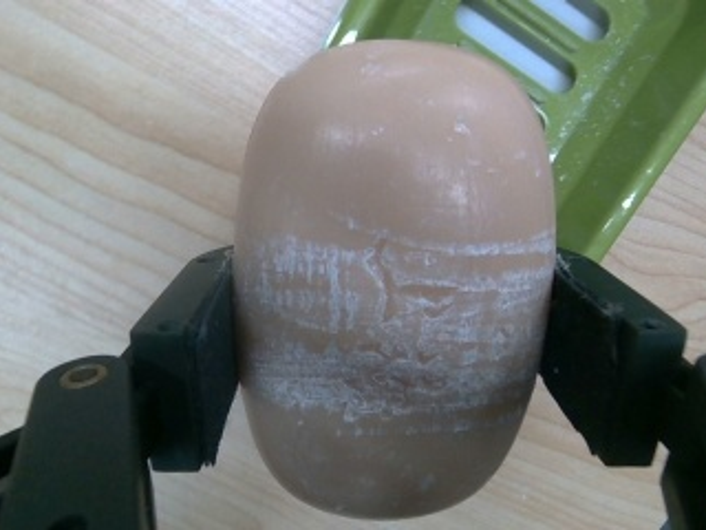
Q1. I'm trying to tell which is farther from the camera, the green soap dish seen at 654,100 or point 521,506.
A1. Out of the green soap dish seen at 654,100 and point 521,506, the one further from the camera is point 521,506.

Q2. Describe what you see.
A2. My two black gripper fingers are holding a smooth, rounded tan object that looks like a bar of soap, with whitish, cracked marks across it, and a green slotted dish is partly visible behind it.

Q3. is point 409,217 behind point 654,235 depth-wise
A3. No.

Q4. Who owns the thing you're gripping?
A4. I can't tell from the photo.

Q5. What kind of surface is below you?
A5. It's a light surface with a wood-grain pattern.

